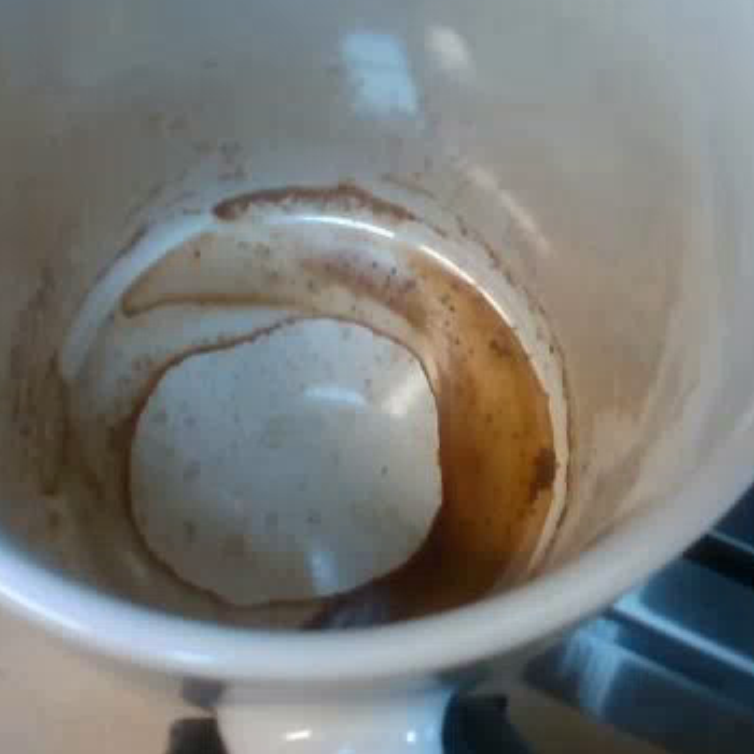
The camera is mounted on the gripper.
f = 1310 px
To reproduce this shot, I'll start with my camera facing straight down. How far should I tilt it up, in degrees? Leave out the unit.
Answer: 20
